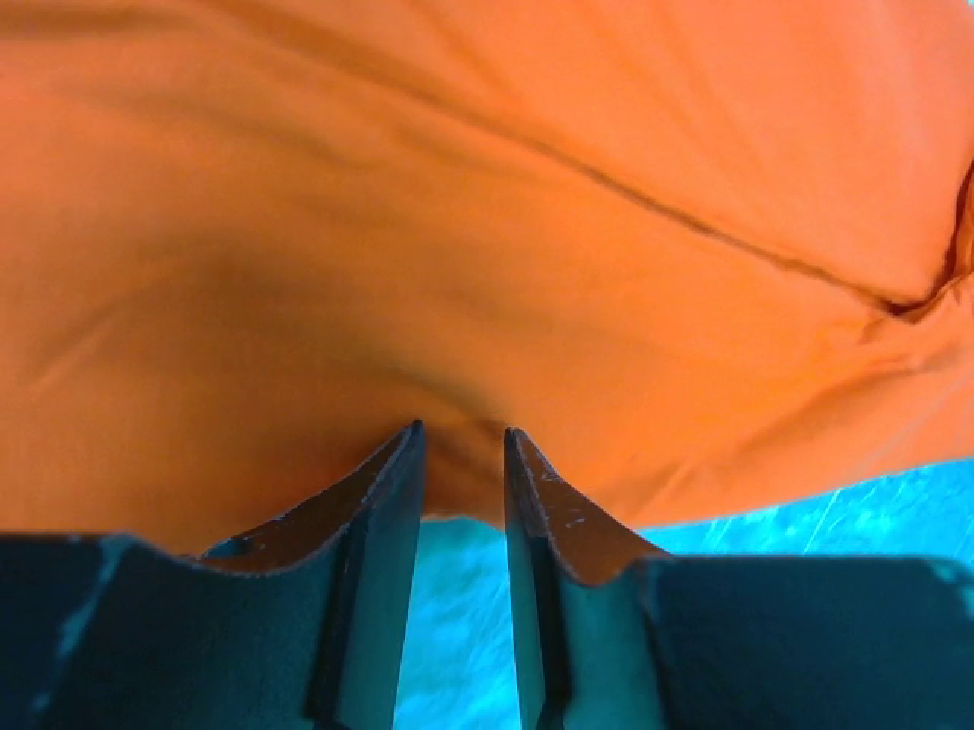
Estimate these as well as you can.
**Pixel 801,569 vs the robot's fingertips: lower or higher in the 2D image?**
Pixel 801,569 is lower in the 2D image.

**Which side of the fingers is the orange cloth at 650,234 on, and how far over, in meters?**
I'd say 0.054 meters to the right.

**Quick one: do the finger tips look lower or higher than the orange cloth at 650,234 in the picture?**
In the picture, the finger tips appear lower than the orange cloth at 650,234.

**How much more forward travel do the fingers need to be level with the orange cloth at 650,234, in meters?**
Roughly 0.063 meters ahead of the tips.

